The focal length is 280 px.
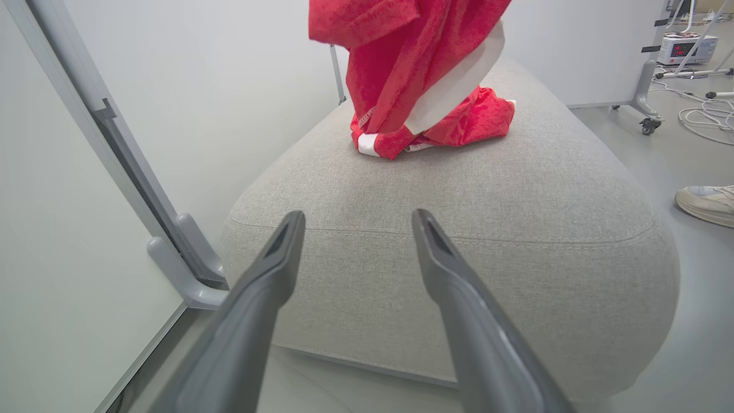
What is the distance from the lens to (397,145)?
1.176 ft

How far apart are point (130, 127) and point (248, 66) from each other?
40.5cm

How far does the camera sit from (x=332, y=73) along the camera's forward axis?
1.377 meters

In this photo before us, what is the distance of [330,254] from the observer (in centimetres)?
31.9

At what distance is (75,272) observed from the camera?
422 millimetres

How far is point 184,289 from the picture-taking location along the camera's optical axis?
23.88 inches

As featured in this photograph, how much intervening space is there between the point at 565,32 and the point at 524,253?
4.009ft

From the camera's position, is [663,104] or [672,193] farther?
[663,104]

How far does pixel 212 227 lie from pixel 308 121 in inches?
24.45

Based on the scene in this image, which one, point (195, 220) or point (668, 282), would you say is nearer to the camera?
point (668, 282)

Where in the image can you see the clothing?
(396, 63)

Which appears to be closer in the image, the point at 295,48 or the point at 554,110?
the point at 554,110

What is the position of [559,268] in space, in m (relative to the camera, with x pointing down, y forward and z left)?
(0.064, 0.246, -0.172)

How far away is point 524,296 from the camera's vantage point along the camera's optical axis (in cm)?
25.8

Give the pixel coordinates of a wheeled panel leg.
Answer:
(647,123)

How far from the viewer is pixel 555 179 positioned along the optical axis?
0.291m

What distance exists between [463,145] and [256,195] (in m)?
0.295

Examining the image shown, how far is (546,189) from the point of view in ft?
0.930

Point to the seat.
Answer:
(459, 189)

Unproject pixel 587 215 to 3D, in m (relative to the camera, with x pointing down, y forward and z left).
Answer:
(0.017, 0.256, -0.206)
